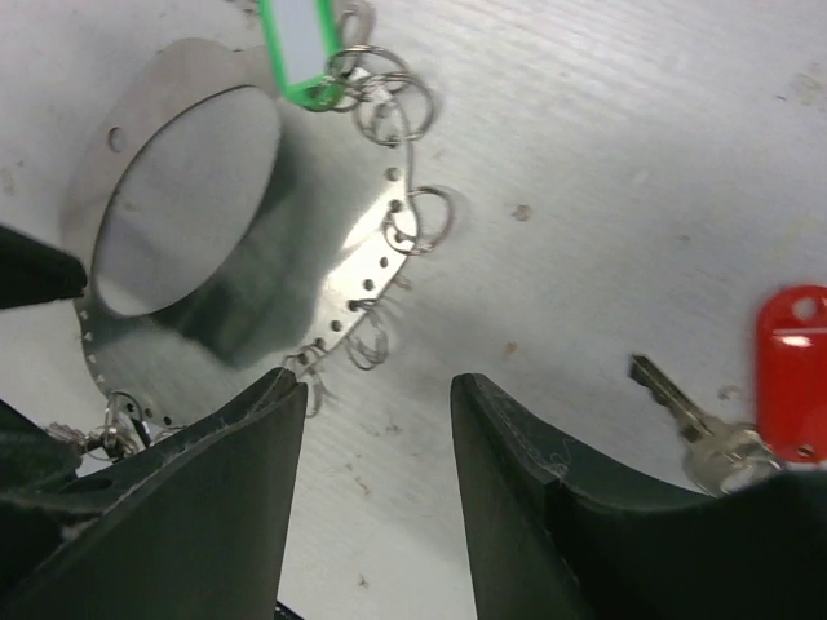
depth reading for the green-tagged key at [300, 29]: 6.8 inches.
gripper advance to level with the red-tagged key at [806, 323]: 0.3 inches.
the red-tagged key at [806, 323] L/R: Right.
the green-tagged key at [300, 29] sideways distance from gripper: Left: 0.9 inches.
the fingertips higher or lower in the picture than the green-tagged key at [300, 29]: Lower.
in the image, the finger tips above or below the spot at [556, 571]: Above.
